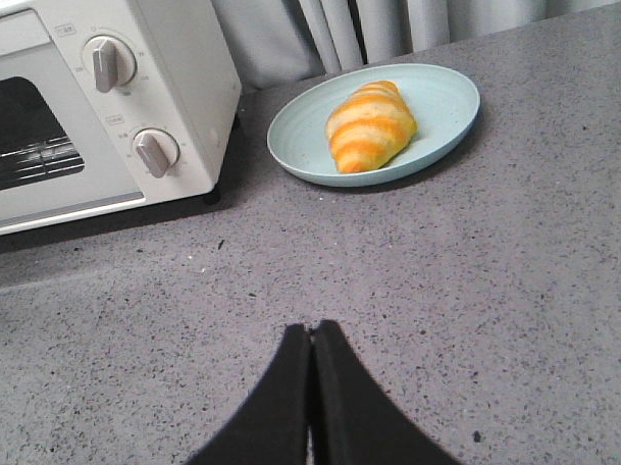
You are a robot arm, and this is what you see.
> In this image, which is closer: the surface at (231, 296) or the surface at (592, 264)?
surface at (592, 264)
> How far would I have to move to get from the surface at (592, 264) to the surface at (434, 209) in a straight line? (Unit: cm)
11.4
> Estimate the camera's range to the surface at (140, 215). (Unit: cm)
48.3
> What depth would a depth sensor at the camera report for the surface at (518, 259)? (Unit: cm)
32.0
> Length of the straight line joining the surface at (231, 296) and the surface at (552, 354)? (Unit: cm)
21.1
